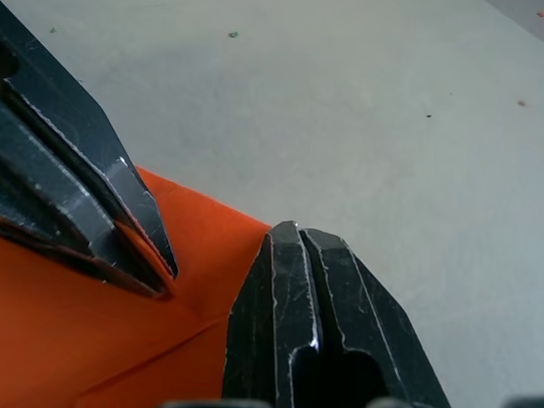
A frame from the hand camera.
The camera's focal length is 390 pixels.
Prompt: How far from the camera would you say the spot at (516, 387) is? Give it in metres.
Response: 0.100 metres

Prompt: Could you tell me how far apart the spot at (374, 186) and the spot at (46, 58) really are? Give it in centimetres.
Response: 9.9 centimetres

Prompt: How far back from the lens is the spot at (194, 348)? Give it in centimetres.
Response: 8.9 centimetres

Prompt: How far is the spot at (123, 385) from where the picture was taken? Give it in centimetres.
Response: 8.3 centimetres

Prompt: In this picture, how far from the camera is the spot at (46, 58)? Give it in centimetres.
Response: 7.9 centimetres

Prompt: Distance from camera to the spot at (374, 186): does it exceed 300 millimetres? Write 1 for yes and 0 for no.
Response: 0

